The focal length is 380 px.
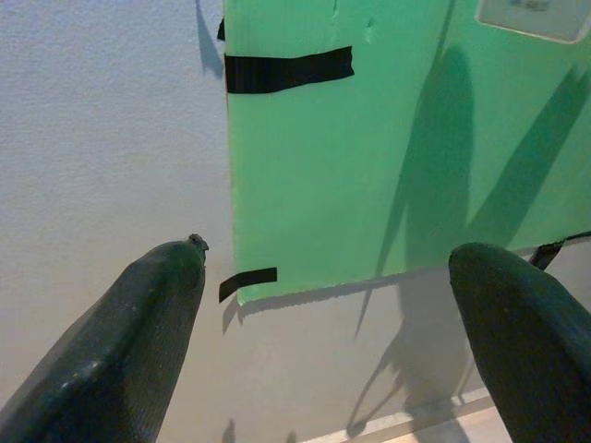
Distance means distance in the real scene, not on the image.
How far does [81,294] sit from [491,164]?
0.306m

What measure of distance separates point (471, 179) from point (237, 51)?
19.4cm

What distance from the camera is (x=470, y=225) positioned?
0.321 metres

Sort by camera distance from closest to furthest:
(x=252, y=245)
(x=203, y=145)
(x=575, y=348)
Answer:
(x=575, y=348), (x=203, y=145), (x=252, y=245)

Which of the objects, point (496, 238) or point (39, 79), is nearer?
point (39, 79)

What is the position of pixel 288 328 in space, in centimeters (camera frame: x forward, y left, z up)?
(35.4, 1.0, -10.1)

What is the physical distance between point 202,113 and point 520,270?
0.547 feet

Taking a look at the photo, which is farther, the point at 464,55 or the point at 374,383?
the point at 374,383

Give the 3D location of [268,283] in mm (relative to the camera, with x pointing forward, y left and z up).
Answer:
(293, 24, -49)

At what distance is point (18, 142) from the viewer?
0.184m

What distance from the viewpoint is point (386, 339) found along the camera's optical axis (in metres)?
0.434

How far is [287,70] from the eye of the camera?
7.43 inches

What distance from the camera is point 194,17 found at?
6.62 inches

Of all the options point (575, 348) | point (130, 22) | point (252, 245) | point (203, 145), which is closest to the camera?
point (575, 348)

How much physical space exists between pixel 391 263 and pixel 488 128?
0.133 m

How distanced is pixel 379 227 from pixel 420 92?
105 mm

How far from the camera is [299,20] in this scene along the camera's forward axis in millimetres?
175

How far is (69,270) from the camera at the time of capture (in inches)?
9.56

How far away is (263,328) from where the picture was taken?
34.0 cm

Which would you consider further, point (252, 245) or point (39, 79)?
point (252, 245)

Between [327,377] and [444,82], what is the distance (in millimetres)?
359

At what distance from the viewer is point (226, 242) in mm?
256

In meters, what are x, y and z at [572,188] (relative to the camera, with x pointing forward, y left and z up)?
(0.330, -0.239, 0.028)
